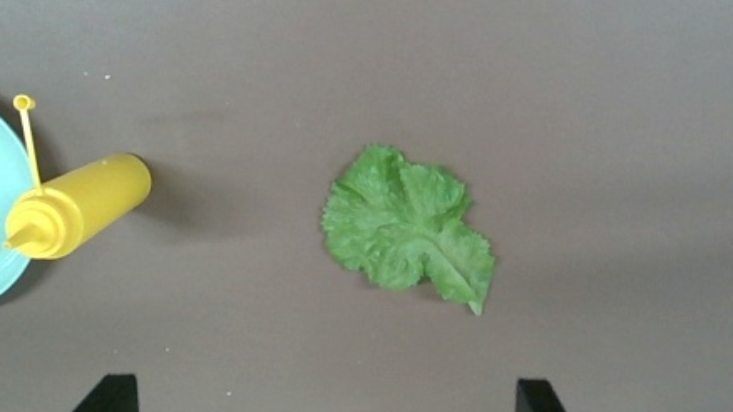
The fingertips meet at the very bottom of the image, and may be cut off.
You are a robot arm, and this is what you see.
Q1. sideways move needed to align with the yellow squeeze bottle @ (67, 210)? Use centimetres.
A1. 18.1cm left

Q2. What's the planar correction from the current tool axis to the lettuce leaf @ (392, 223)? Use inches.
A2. 1.1in right, 1.5in down

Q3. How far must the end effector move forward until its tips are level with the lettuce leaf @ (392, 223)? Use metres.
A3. 0.375m

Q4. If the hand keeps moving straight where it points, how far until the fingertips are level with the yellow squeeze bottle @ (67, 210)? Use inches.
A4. 9.7in

